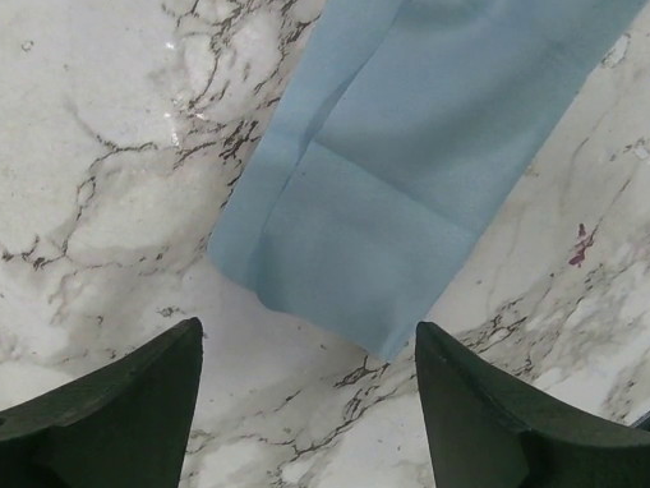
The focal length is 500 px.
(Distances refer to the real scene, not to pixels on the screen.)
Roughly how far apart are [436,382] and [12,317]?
5.68 inches

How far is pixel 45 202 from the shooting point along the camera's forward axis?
0.155 metres

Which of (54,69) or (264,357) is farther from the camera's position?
(264,357)

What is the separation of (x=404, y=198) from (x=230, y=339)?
77mm

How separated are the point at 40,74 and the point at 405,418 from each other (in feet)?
0.540

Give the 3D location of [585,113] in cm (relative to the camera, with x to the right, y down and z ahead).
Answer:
(7.5, -3.8, 14.4)

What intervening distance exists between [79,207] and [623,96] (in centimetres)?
16.4

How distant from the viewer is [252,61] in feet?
0.457

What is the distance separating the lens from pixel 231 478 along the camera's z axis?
200 mm

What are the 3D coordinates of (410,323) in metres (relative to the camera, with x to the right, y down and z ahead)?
(0.030, 0.028, 0.172)

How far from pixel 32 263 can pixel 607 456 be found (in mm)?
170

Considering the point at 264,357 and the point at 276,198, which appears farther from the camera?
the point at 264,357

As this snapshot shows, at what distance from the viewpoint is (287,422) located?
0.618 feet

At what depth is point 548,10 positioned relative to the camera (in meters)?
0.134

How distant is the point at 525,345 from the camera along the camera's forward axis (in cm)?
17.5

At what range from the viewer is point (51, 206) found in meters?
0.155

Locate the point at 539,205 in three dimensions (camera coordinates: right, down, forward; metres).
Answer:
(0.067, -0.012, 0.155)

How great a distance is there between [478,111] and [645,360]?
11.3cm

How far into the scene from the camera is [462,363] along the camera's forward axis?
10.5cm

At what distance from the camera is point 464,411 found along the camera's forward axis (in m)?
0.094

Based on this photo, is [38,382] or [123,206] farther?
[38,382]
